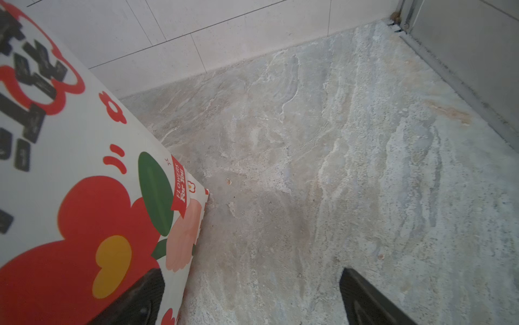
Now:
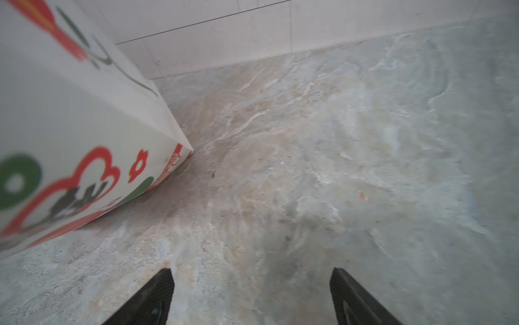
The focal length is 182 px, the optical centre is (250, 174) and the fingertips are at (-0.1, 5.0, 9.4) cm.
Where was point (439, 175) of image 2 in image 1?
[275, 159]
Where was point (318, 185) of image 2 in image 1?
[204, 179]
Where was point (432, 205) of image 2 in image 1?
[266, 180]
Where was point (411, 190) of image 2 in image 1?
[257, 172]
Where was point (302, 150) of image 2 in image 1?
[198, 155]
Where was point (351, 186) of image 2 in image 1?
[223, 176]
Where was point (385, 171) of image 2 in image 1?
[245, 161]
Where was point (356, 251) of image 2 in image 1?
[218, 219]
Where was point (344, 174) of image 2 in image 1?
[221, 168]
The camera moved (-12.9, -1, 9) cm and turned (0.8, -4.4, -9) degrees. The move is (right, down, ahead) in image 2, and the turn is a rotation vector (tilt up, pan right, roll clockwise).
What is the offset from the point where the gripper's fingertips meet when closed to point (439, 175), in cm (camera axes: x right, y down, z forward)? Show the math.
Same point in image 1: (275, 159)
Lens distortion: small
Corrected for the turn = (275, 159) rotated by (-0.8, 4.4, 9) degrees = (291, 167)
Disparity in x = 291 - 439 = -148 px
Pixels from centre = 291 - 250 = 41 px
Depth = (focal length * move right - pixels from centre * move ahead) / disparity = (182 * (-12.9) - 41 * 9) / (-148) = (-2347.8 - 369) / (-148) = -2716.8 / (-148) = 18.4 cm
Right of the camera = (x - centre x) * depth / focal length = (439 - 250) * 18.4 / 182 = 19.1 cm
Down from the camera = (y - centre y) * depth / focal length = (175 - 174) * 18.4 / 182 = 0.1 cm
From the fingertips = (right, down, depth) - fingertips = (19.1, 0.1, 18.4) - (-0.1, 5.0, 9.4) = (19.2, -4.9, 9.0) cm
Between the fingers? no
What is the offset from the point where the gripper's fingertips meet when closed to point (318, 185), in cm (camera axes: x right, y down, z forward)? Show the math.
Same point in image 1: (204, 179)
Lens distortion: small
Corrected for the turn = (204, 179) rotated by (-0.8, 4.4, 9) degrees = (218, 175)
Disparity in x = 218 - 318 = -100 px
Pixels from centre = 218 - 250 = -32 px
Depth = (focal length * move right - pixels from centre * move ahead) / disparity = (182 * (-12.9) - (-32) * 9) / (-100) = (-2347.8 - (-288)) / (-100) = -2059.8 / (-100) = 20.6 cm
Right of the camera ≈ 7.8 cm
Down from the camera ≈ 1.1 cm
From the fingertips = (right, down, depth) - fingertips = (7.8, 1.1, 20.6) - (-0.1, 5.0, 9.4) = (7.9, -3.9, 11.2) cm
Between the fingers? no
